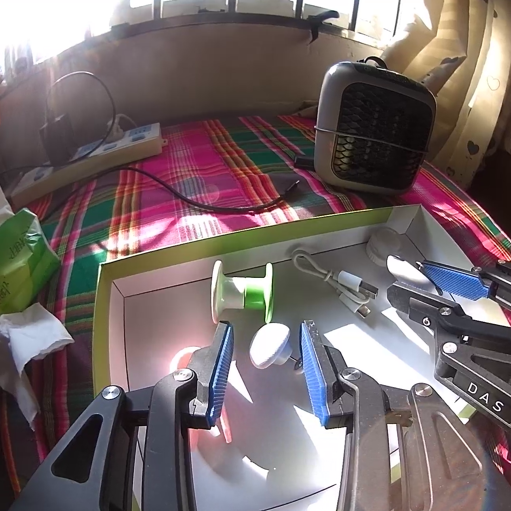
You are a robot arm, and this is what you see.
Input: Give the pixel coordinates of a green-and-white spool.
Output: (244, 293)
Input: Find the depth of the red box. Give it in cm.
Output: not in the image
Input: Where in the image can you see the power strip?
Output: (107, 149)
